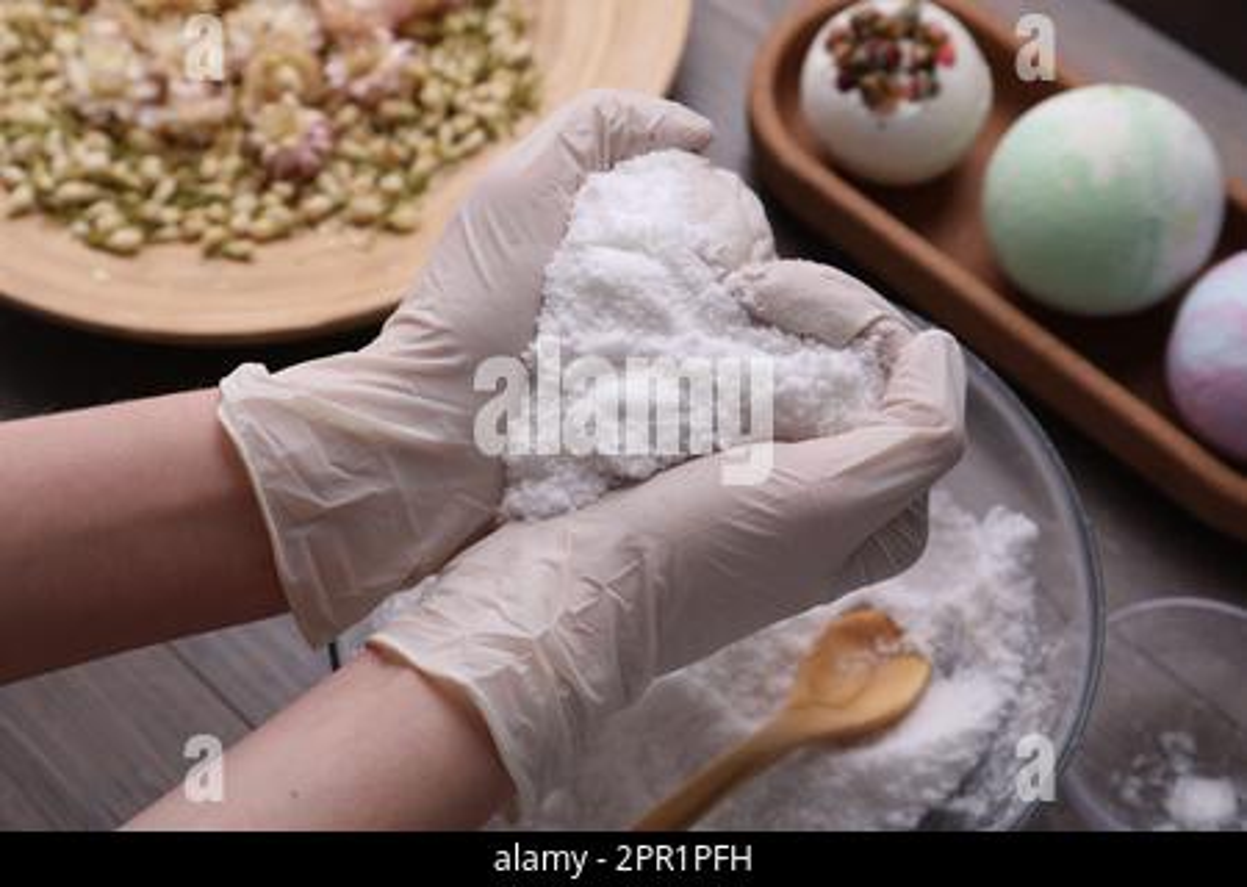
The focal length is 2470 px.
**Question:** Tell me the distance between the camera and the wooden spoon. [inches] Answer in JSON.
**Answer:** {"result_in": 31.1}

**Question:** Check whether the distance from the camera to the glass bowl with powder at (x=974, y=636) is below 20 inches. Answer in JSON.
**Answer:** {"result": false}

**Question:** Given the point at (x=369, y=126) and the white latex glove at (x=688, y=552), return the one closer to the camera. Answer in JSON.
**Answer:** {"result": "white latex glove at (x=688, y=552)"}

**Question:** Tell me the distance from the viewpoint to the glass bowl at (x=1057, y=572). [inches] Answer in JSON.
**Answer:** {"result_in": 32.4}

